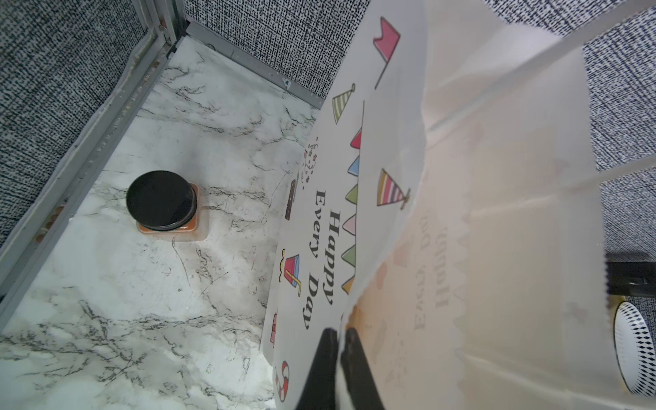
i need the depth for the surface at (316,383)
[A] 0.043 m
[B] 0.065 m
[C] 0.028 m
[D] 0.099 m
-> [B]
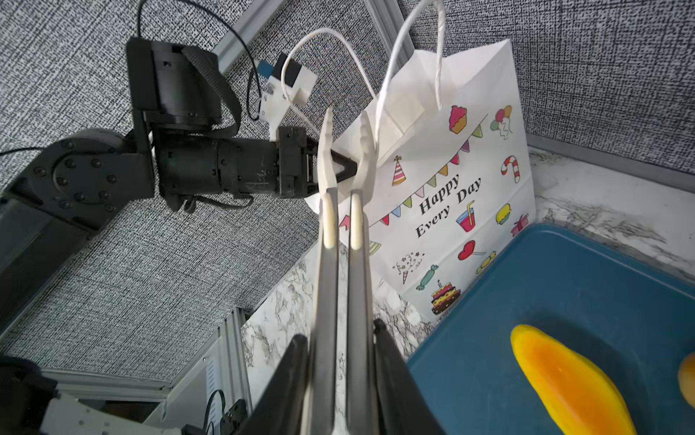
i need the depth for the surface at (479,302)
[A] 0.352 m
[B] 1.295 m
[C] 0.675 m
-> [A]
